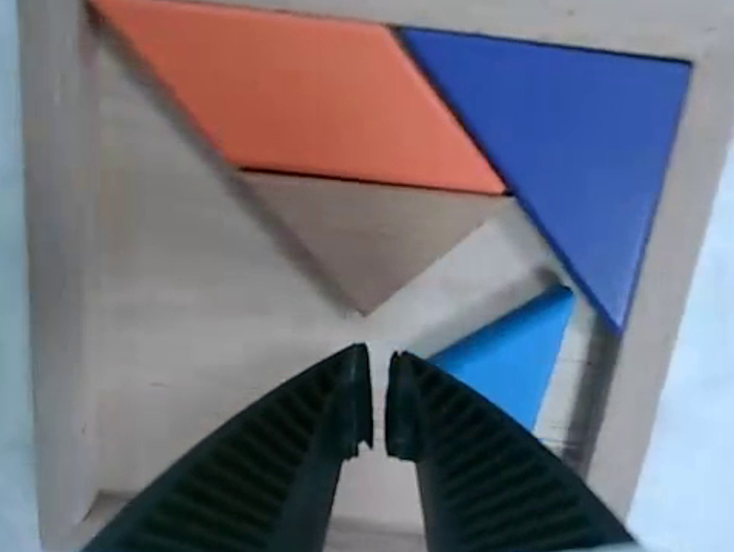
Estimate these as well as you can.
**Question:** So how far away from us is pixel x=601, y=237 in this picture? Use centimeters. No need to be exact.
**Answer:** 12 cm

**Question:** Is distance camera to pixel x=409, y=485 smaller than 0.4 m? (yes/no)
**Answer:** yes

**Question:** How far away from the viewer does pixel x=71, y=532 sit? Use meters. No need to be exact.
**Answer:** 0.16 m

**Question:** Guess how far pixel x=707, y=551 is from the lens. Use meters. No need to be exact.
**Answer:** 0.15 m

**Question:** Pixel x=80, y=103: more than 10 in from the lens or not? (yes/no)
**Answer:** no

